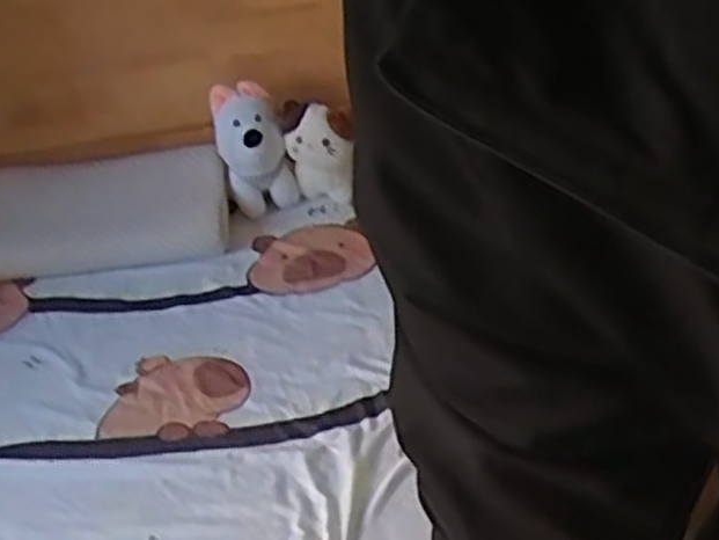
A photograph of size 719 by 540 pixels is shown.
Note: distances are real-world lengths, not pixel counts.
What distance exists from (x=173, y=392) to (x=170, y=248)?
364mm

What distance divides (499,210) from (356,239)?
1270mm

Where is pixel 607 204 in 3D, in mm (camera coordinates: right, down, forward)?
(47, -12, 171)

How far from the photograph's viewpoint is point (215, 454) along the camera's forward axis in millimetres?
1132

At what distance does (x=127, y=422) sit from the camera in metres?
1.194

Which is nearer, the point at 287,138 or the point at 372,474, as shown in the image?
the point at 372,474

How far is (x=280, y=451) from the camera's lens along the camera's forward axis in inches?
44.01

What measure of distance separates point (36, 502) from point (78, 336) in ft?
1.035

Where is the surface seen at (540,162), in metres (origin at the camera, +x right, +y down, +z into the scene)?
(0.035, -0.021, 0.176)

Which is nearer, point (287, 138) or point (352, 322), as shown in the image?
point (352, 322)

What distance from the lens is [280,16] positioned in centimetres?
162.2

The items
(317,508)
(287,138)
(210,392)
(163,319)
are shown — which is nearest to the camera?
(317,508)

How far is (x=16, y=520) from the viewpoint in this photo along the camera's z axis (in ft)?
3.493

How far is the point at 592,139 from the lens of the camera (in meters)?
0.176

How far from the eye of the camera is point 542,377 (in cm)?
28.9

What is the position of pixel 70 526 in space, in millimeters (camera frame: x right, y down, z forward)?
(-342, 303, 1051)

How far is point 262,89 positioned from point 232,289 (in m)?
0.362

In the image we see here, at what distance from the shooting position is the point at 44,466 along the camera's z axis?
3.635 feet

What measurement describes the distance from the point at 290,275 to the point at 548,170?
129.3 centimetres

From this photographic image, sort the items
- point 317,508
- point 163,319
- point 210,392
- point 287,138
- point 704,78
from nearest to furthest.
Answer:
point 704,78, point 317,508, point 210,392, point 163,319, point 287,138

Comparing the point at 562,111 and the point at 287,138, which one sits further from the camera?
the point at 287,138

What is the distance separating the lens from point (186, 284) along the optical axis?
1.453 metres

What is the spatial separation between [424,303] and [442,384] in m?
0.047
